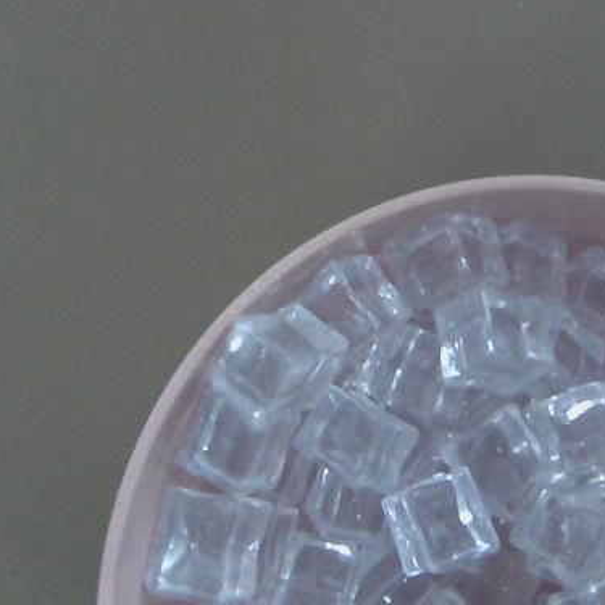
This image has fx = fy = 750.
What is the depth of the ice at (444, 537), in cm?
18.8
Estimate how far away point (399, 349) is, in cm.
19.5
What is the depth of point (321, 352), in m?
0.184
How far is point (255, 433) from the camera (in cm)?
18.2
